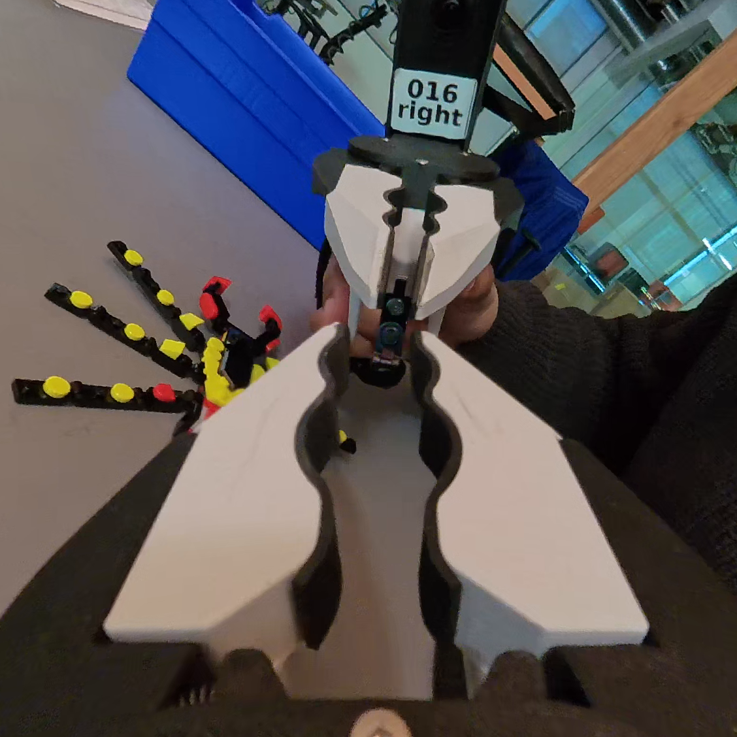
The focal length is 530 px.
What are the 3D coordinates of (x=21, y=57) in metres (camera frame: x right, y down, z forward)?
(-0.215, -0.193, 0.344)

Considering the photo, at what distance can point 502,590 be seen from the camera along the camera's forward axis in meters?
0.067

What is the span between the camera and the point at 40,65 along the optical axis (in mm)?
357

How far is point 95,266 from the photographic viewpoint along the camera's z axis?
0.263 m

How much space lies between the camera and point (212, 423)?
9.8 centimetres

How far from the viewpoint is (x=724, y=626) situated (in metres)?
0.062

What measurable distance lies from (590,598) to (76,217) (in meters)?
0.296

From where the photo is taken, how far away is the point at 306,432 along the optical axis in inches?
3.84

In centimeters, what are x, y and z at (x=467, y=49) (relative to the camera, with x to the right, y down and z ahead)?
(4.5, -14.3, 23.9)

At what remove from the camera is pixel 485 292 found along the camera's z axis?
0.883 ft

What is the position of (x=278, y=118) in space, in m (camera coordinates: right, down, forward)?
(-0.072, -0.204, 0.441)

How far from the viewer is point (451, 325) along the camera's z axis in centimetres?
31.2

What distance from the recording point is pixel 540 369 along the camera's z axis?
0.382m

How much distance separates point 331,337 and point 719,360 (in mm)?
275
